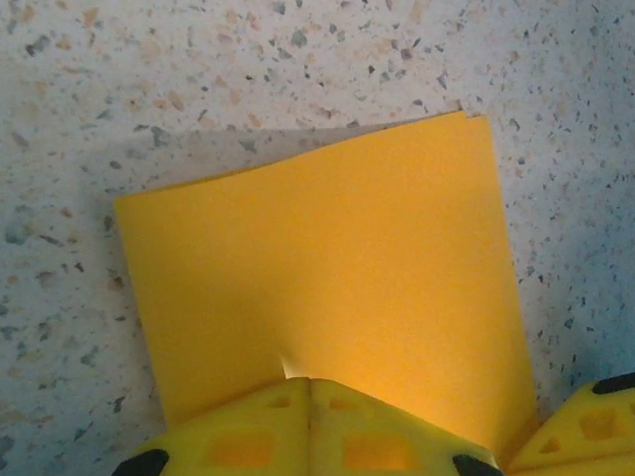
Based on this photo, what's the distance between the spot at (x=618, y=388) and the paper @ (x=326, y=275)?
Close to 3.8 inches.
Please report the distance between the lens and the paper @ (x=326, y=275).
Depth: 3.8 inches.
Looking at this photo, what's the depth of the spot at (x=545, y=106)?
That's 5.4 inches.
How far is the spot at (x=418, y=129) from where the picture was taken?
Close to 4.4 inches.
